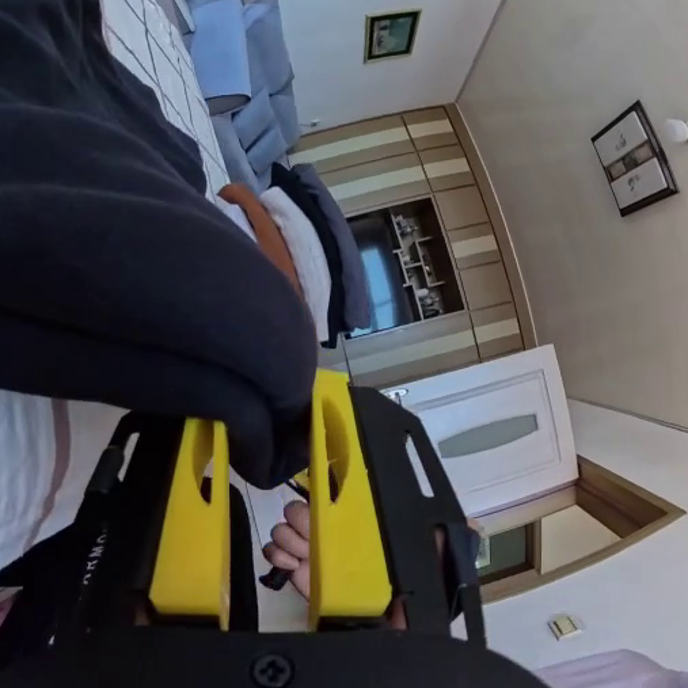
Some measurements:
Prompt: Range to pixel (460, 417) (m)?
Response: I'd say 2.294 m.

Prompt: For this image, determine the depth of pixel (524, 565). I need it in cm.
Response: Approximately 306.0 cm.

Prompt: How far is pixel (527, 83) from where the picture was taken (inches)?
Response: I'd say 102.2 in.

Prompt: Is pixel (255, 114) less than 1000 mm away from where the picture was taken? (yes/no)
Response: no

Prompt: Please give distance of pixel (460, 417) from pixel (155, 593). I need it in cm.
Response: My estimate is 239.8 cm.

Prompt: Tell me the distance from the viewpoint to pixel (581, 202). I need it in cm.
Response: Roughly 259.2 cm from the viewpoint.

